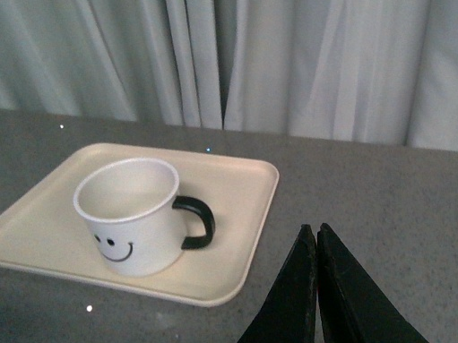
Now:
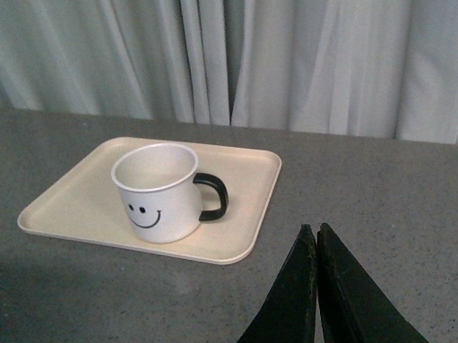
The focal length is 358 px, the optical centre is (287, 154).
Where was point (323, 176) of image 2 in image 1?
[326, 191]
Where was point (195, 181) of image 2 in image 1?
[176, 206]
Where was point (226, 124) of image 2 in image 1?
[218, 126]
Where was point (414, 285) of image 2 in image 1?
[435, 333]
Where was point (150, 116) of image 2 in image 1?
[134, 118]
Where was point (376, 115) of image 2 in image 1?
[386, 119]
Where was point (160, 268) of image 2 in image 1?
[134, 309]
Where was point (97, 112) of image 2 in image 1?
[76, 112]
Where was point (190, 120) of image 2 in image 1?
[178, 122]
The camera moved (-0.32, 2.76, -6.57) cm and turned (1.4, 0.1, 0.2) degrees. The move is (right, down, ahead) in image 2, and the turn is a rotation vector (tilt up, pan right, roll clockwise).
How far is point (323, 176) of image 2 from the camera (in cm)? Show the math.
Match in image 1: (326, 191)
Lens distortion: small
Without the rotation = (326, 191) rotated by (-1.4, -0.1, -0.2) degrees = (326, 200)
Disparity in y = 200 - 176 = 24 px
Pixels from centre = 200 - 154 = 46 px
Depth = (focal length * move down - pixels from centre * move ahead) / disparity = (358 * 2.76 - 46 * (-6.57)) / 24 = (988.08 - (-302.22)) / 24 = 1290.3 / 24 = 53.8 cm
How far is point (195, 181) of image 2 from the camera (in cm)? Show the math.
Match in image 1: (176, 206)
Lens distortion: small
Without the rotation = (176, 206) rotated by (-1.4, -0.1, -0.2) degrees = (175, 215)
Disparity in y = 215 - 181 = 34 px
Pixels from centre = 215 - 154 = 61 px
Depth = (focal length * move down - pixels from centre * move ahead) / disparity = (358 * 2.76 - 61 * (-6.57)) / 34 = (988.08 - (-400.77)) / 34 = 1388.85 / 34 = 40.8 cm
